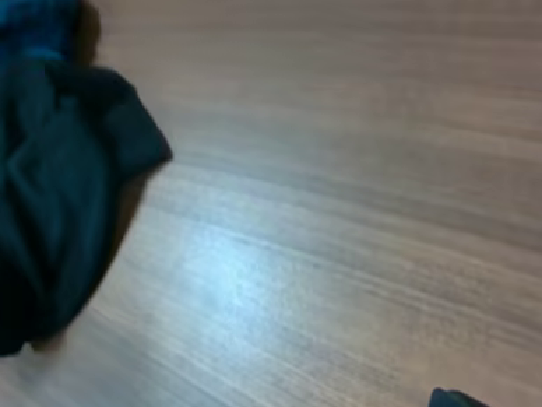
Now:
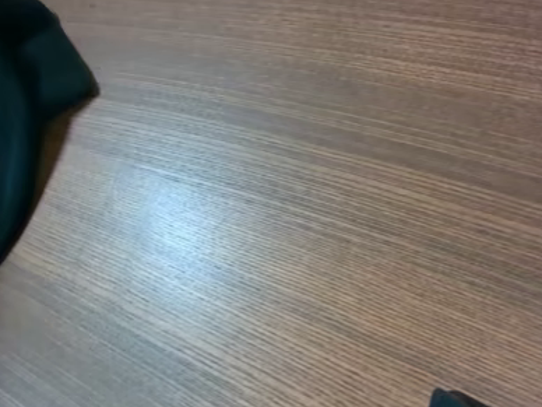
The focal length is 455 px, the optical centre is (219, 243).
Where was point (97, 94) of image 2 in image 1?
[170, 158]
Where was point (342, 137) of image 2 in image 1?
[410, 205]
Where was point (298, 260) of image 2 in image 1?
[367, 326]
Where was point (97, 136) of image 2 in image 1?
[170, 198]
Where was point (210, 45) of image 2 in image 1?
[278, 115]
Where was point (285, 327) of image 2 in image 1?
[355, 394]
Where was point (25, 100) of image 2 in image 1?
[107, 165]
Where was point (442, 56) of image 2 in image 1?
[510, 127]
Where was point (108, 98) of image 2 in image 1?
[181, 163]
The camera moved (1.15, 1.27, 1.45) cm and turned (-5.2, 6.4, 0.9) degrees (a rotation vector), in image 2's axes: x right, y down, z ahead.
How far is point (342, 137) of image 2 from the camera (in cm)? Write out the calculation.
Match in image 1: (410, 205)
Lens distortion: small
Corrected for the turn = (410, 205) rotated by (5.2, -6.4, -0.9) degrees = (354, 163)
Shift in y = 163 - 137 = 26 px
Pixels from centre = 163 - 243 = -80 px
Depth = (focal length · move down - pixels from centre · move ahead) / shift = (455 · 1.27 - (-80) · 1.45) / 26 = (577.85 - (-116)) / 26 = 693.85 / 26 = 26.7 cm
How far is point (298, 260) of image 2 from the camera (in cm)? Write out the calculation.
Match in image 1: (367, 326)
Lens distortion: small
Corrected for the turn = (367, 326) rotated by (5.2, -6.4, -0.9) degrees = (312, 280)
Shift in y = 280 - 260 = 20 px
Pixels from centre = 280 - 243 = 37 px
Depth = (focal length · move down - pixels from centre · move ahead) / shift = (455 · 1.27 - 37 · 1.45) / 20 = (577.85 - 53.65) / 20 = 524.2 / 20 = 26.2 cm
